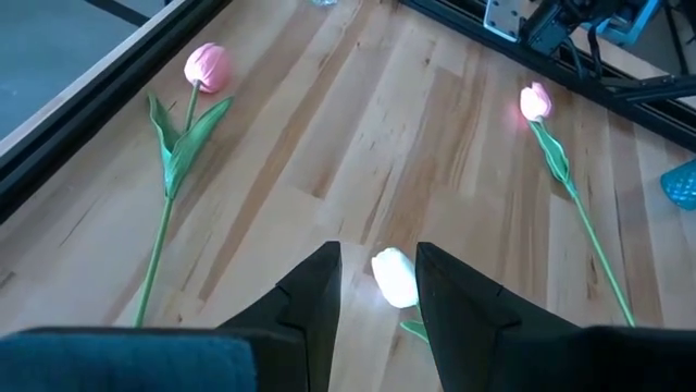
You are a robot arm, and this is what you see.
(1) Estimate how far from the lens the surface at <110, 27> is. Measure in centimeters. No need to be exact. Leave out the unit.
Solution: 139
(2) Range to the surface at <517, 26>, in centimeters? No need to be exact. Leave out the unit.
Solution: 49
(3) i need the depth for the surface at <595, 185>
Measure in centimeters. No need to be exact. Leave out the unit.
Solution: 41
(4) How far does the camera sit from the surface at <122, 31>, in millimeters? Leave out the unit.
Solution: 1400
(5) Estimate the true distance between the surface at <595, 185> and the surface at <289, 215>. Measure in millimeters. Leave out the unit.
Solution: 364
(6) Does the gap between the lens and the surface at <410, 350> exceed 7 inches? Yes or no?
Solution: yes
